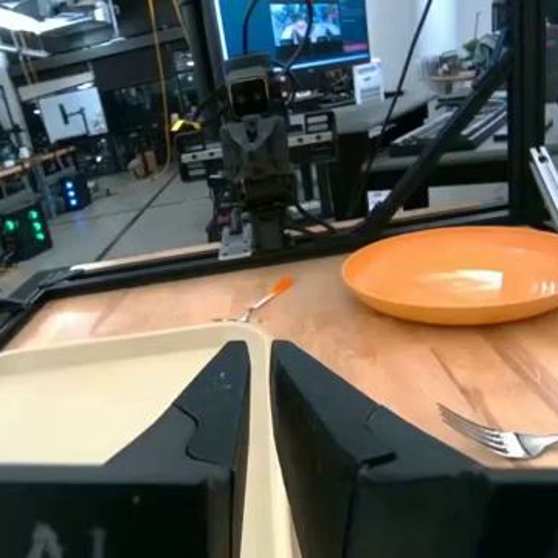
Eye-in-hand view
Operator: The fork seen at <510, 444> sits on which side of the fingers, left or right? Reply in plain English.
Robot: Relative to the gripper, the fork seen at <510, 444> is on the right.
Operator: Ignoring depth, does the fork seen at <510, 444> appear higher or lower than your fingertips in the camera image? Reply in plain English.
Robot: The fork seen at <510, 444> is lower in the camera image.
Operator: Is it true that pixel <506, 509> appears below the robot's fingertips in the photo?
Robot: Yes.
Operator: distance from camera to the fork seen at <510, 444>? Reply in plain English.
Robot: Seen from the camera, the fork seen at <510, 444> lies at a depth of 32.4 centimetres.
